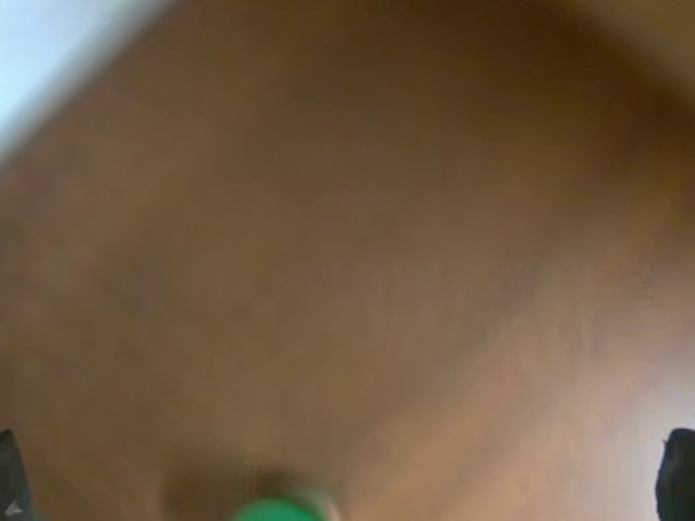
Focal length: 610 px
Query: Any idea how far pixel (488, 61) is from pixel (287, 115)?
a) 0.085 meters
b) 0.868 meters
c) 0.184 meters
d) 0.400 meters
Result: c) 0.184 meters
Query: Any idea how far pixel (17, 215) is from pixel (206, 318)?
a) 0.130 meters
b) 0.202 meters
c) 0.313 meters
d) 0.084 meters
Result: b) 0.202 meters
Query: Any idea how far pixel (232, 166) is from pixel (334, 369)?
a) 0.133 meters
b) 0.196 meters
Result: b) 0.196 meters
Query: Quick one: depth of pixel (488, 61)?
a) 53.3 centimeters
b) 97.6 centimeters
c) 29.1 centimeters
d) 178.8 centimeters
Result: a) 53.3 centimeters
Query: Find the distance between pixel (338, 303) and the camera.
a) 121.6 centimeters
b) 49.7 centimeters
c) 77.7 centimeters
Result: b) 49.7 centimeters
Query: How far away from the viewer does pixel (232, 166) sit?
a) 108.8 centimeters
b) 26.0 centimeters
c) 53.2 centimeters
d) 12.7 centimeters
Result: c) 53.2 centimeters
